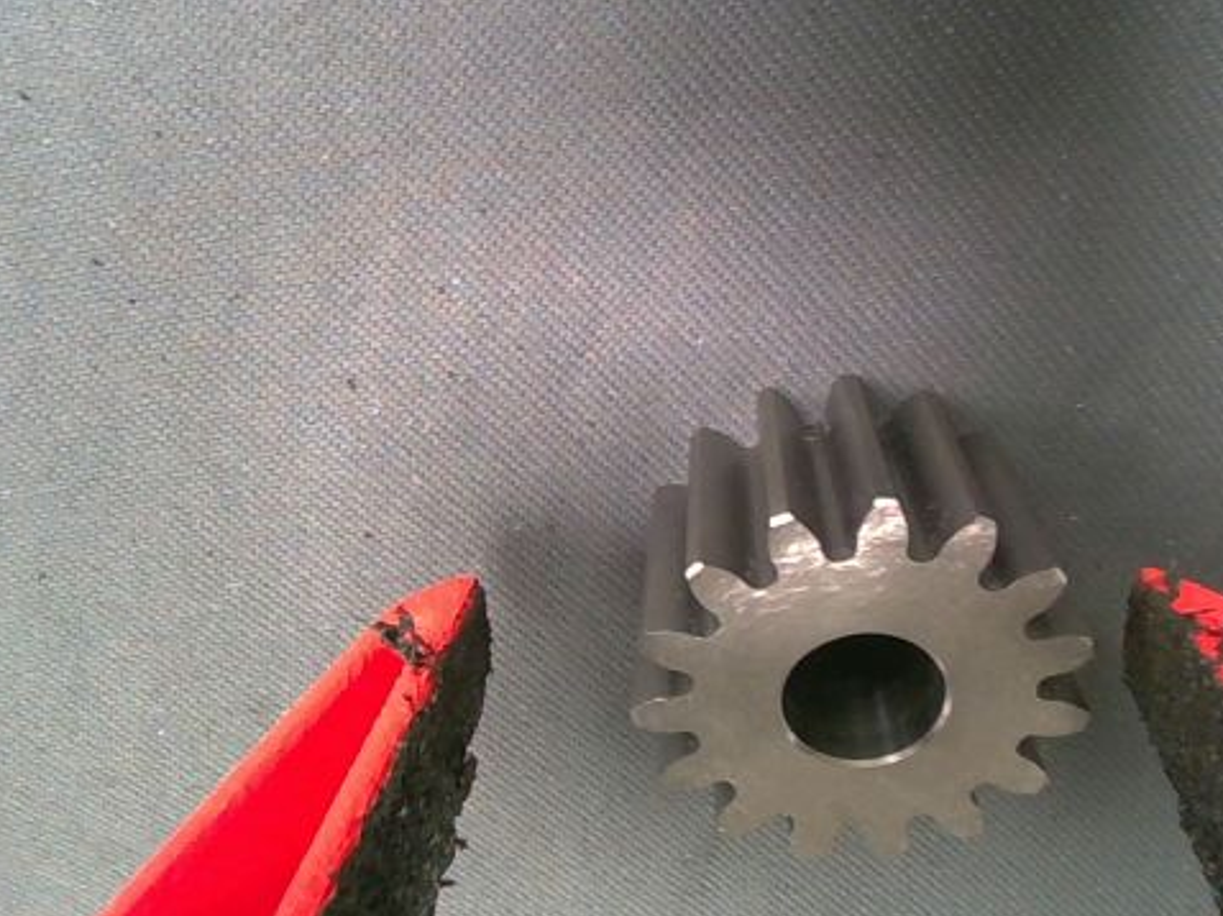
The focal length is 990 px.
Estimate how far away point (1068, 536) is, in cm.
11.3
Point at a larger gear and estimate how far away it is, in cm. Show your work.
Position in the image: (899, 697)
Edge pixels: (649, 599), (1087, 642)
Apparent size = sqrt((1087 - 649)^2 + (642 - 599)^2) = 440 px
Physical size: about 4.0 cm
Depth = focal length * physical size / apparent size = 990 * 4.0 / 440 = 9.0 cm
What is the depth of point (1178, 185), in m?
0.097
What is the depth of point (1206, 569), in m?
0.116
